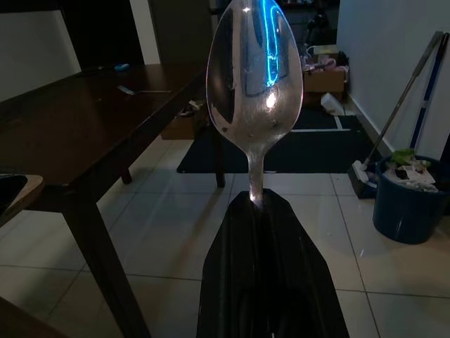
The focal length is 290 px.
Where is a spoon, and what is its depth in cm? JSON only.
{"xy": [254, 66], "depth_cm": 11.1}
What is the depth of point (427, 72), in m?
1.289
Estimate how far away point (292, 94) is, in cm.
11.5
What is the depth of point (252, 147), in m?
0.122
